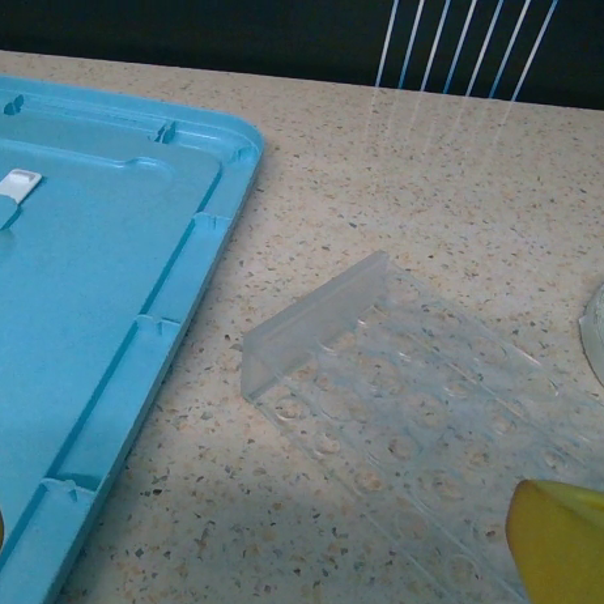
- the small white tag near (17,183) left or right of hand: left
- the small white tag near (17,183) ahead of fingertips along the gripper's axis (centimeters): 21
